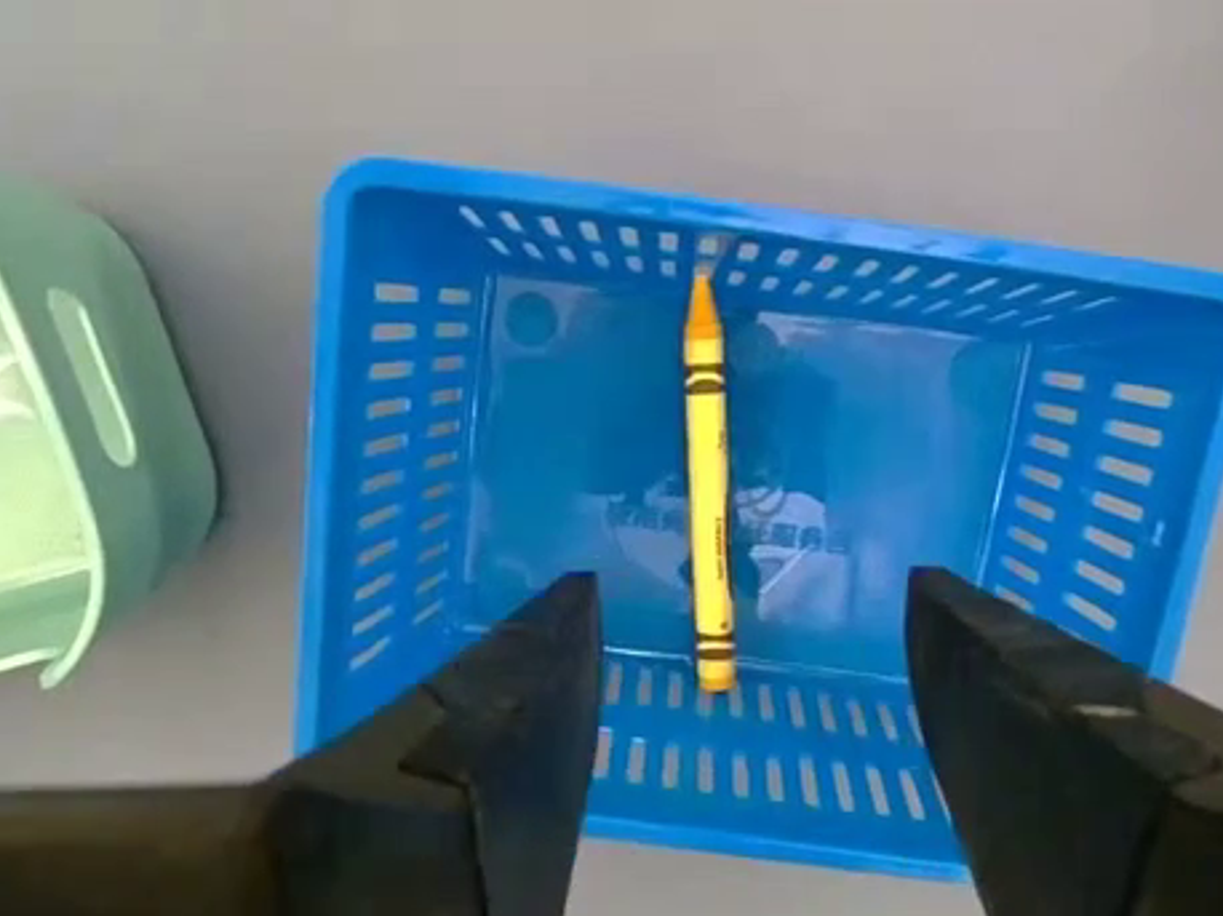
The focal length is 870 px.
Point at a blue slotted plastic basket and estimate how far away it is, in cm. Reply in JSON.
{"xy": [396, 535], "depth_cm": 17.0}
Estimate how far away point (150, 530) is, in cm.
16.7
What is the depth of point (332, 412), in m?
0.141
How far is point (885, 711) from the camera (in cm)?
19.9
